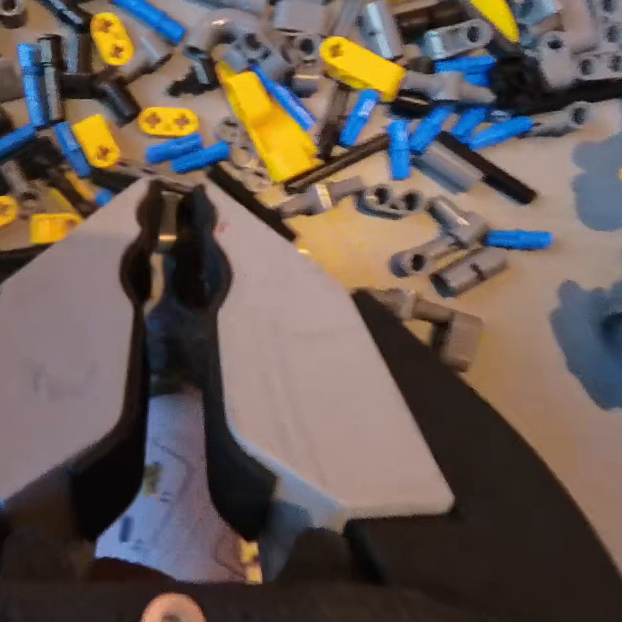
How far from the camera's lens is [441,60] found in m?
0.158

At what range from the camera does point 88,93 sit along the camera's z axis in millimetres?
139

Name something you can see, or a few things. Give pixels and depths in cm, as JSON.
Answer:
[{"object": "small black pin", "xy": [182, 283], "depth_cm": 14.7}, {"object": "printed paper sheet", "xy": [173, 504], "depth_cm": 15.6}]

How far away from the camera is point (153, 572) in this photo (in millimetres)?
157

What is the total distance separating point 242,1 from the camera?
14.4cm

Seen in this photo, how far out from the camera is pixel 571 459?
18.0 centimetres

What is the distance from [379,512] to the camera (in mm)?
70

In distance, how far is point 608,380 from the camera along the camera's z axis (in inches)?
7.09
